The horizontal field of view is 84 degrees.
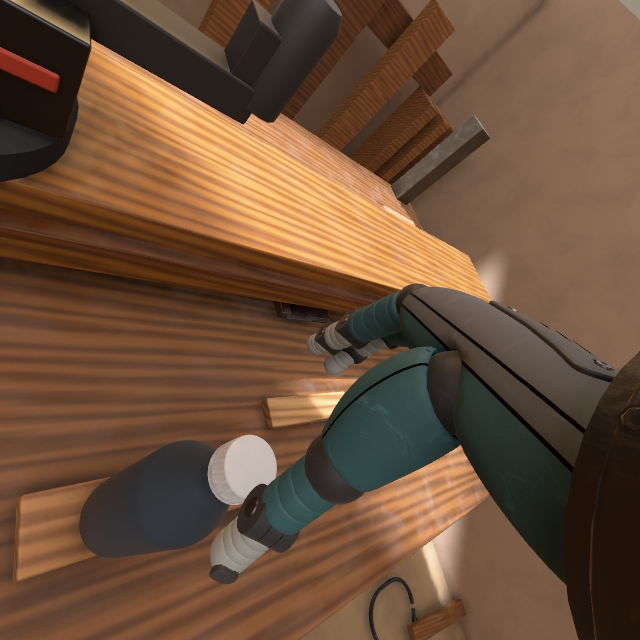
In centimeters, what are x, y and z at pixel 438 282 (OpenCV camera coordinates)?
(24.1, -7.6, 71.4)

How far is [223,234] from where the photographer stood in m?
0.346

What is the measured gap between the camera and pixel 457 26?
160.5 centimetres

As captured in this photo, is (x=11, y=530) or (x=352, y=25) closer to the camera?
(x=11, y=530)

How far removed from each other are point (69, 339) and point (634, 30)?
2.126 metres

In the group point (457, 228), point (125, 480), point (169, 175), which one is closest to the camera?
point (125, 480)

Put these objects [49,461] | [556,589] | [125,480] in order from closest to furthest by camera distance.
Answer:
[125,480], [49,461], [556,589]

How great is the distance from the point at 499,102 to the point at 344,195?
5.336 ft

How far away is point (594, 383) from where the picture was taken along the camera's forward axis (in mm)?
56

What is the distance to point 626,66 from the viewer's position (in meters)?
1.377

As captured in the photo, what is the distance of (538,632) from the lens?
141.2 centimetres

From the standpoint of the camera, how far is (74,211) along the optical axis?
0.266 meters

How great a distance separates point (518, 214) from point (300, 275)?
1545 mm

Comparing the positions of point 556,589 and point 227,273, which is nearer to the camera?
point 227,273

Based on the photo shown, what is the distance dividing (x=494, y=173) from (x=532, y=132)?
0.214 meters

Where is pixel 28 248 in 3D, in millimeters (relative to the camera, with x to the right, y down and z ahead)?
(-237, -58, 286)

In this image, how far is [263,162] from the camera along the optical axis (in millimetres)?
462

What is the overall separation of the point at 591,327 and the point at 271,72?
1.583 m

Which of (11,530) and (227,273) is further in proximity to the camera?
(227,273)

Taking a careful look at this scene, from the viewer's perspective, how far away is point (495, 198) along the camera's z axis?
5.512ft

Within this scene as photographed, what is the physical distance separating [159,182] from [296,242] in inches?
6.40

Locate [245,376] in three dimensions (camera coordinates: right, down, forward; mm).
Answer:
(-89, 68, 422)

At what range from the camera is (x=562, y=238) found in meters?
1.475
